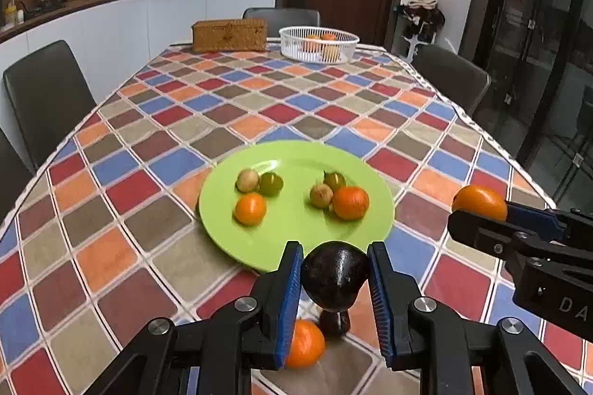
Operator: I'm about to grab the dark fruit @ <333, 272>. How wide is it (inches)? Round it.
Robot: 1 inch
